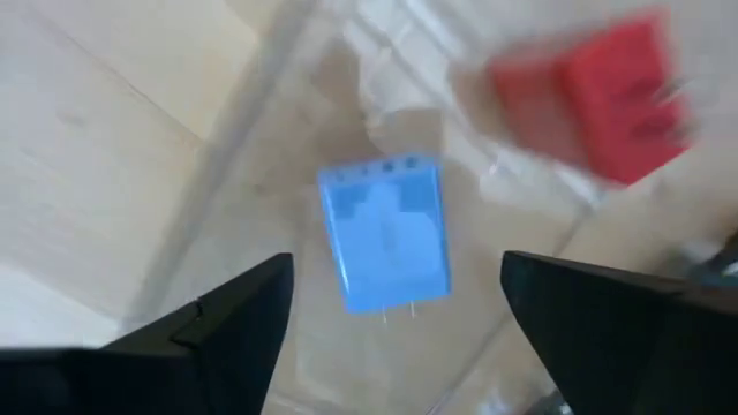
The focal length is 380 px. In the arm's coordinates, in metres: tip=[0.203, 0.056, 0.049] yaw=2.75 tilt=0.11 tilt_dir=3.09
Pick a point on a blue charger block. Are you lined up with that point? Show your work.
Blue charger block: at (381, 195)
Going straight down, the gripper lands at: (387, 229)
Offset right in the picture ≈ -0.003 m
Offset up in the picture ≈ 0.014 m
Picture right, in the arm's axes = (cos(yaw), sin(yaw)) = (cos(2.75), sin(2.75)) = (-0.924, 0.382)
Picture up, in the arm's axes = (-sin(yaw), cos(yaw)) = (-0.382, -0.924)
Move = offset right * picture right + offset up * picture up = -0.003 * (-0.924, 0.382) + 0.014 * (-0.382, -0.924) = (-0.003, -0.014) m
New position = tip + move = (0.203, 0.056) + (-0.003, -0.014) = (0.200, 0.042) m
Length of the move = sqrt((-0.003)^2 + (-0.014)^2) = 0.014 m
Lined up (within 0.02 m)? 0.014 < 0.02, so yes
